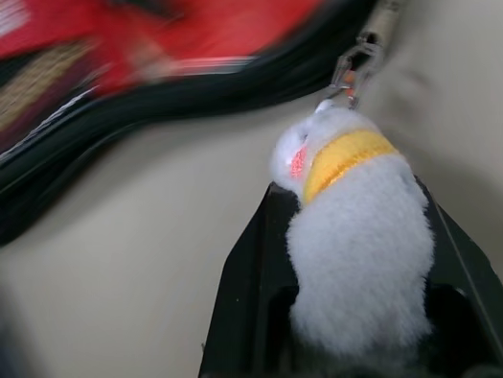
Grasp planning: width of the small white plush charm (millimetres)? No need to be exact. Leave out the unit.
24
